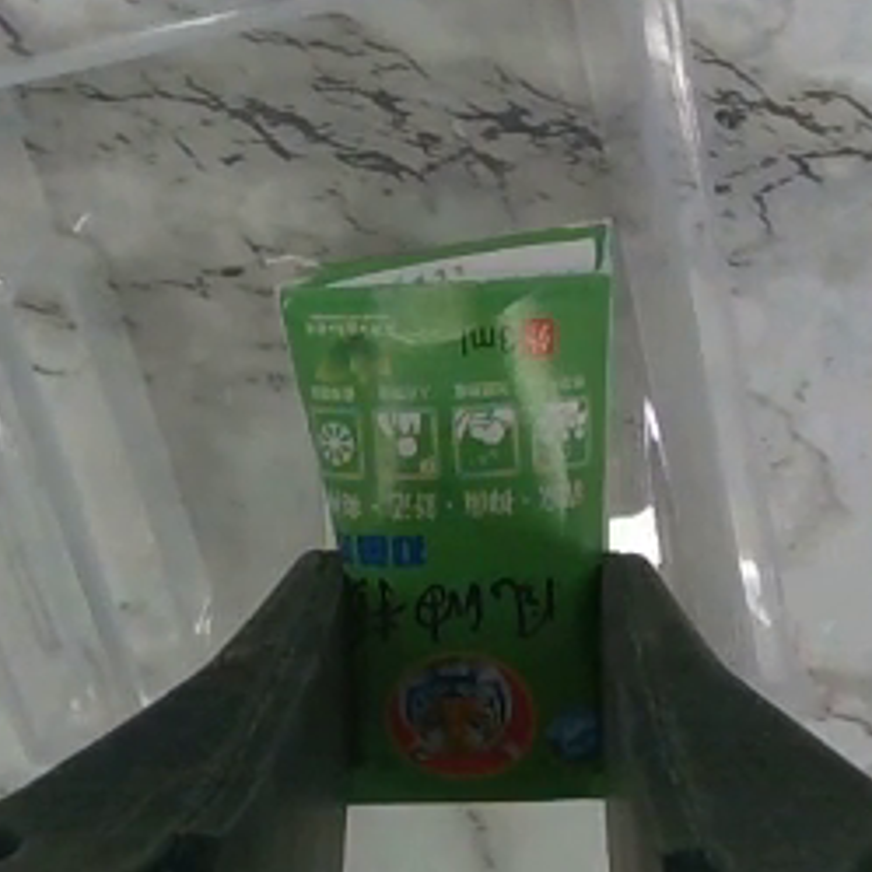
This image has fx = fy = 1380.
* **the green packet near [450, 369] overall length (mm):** 56
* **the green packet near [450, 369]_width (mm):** 27
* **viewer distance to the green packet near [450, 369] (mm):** 133
